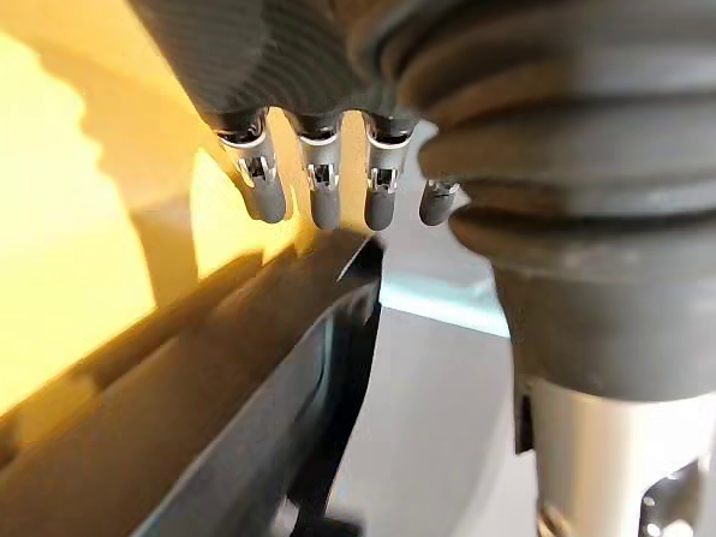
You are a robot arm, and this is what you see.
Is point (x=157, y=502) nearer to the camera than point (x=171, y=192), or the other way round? Point (x=157, y=502).
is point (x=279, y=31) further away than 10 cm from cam No.
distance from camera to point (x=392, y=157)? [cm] 13.8 cm.
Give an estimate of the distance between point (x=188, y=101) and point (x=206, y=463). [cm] 10.9 cm.
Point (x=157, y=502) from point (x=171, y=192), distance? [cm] 9.1 cm.
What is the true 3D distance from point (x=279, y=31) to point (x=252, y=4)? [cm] 0.7 cm.
